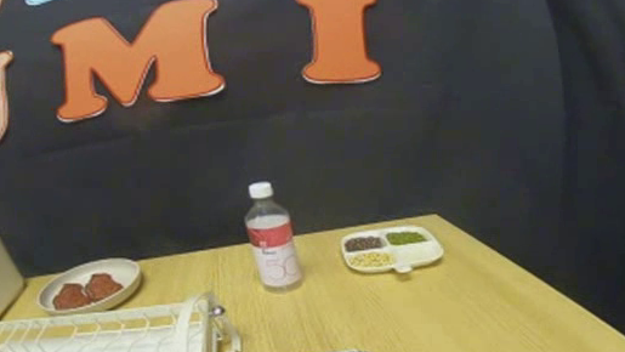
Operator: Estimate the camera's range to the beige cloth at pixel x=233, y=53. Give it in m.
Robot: Beige cloth not visible.
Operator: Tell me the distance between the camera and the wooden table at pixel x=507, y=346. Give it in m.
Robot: Roughly 0.366 m.
